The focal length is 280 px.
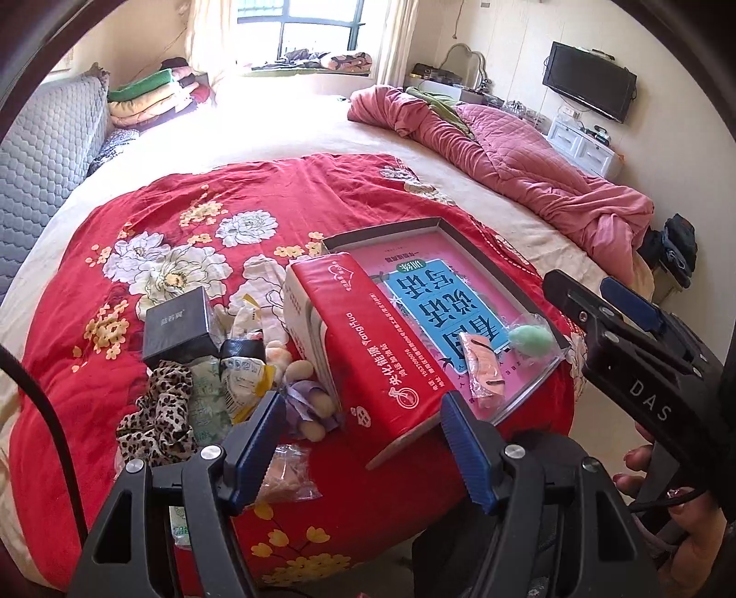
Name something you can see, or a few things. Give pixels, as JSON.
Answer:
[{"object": "clear packet", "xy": [288, 476]}]

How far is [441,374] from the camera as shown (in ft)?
0.671

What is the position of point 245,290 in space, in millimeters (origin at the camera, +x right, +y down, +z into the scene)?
(-148, -39, 328)

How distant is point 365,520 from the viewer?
0.202 meters

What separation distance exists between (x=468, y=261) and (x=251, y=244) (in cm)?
34.2

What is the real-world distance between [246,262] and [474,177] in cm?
70.4

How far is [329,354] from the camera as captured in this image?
0.208 metres

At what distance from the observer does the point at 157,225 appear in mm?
406

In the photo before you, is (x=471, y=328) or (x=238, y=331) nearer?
(x=238, y=331)

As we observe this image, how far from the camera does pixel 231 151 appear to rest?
65.2 centimetres

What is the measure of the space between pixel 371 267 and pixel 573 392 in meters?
0.347

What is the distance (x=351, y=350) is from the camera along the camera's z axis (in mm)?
201

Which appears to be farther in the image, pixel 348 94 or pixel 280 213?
pixel 348 94

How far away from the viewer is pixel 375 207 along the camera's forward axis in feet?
1.632

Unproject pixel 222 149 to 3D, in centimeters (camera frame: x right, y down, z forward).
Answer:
(-43.7, -52.8, 66.5)

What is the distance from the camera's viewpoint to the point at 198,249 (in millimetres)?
371

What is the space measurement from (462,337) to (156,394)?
31.9 centimetres

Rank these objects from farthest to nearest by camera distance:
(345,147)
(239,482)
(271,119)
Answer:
1. (271,119)
2. (345,147)
3. (239,482)
